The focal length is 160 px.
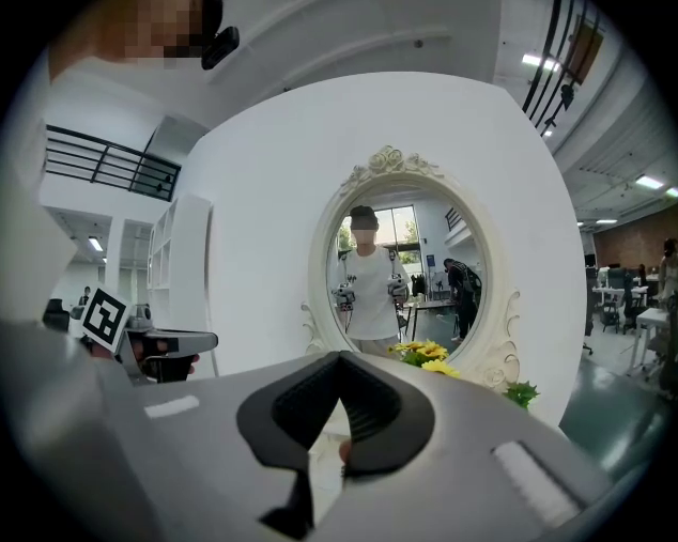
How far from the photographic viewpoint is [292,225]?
0.594m

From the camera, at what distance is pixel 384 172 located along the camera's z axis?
1.371 feet

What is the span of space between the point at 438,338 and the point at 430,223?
0.321 metres

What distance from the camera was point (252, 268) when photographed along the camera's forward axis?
72.3 centimetres

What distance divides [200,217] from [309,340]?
1169 millimetres

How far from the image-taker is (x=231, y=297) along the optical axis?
812mm

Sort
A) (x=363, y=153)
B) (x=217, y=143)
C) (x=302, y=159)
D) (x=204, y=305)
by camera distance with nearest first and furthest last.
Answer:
(x=363, y=153), (x=302, y=159), (x=204, y=305), (x=217, y=143)

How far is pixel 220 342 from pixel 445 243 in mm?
1287

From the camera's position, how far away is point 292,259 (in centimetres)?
59.6

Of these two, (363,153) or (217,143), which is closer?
(363,153)

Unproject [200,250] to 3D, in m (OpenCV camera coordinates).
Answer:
(-0.967, -0.142, 0.919)

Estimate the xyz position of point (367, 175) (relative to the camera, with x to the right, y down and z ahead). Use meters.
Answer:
(0.084, -0.281, 0.431)

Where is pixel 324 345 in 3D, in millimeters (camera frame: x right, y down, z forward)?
(-43, 225, 457)

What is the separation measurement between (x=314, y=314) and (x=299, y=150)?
27.21 inches

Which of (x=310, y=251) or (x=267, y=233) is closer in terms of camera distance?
(x=310, y=251)

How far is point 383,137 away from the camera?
0.458 meters

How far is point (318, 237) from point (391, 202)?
0.245 meters

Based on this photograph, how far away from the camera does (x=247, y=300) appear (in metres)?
0.747

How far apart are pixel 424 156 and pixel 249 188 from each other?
832 mm

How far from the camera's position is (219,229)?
0.906 meters

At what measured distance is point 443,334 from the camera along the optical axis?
1.266 ft

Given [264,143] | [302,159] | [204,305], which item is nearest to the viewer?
[302,159]
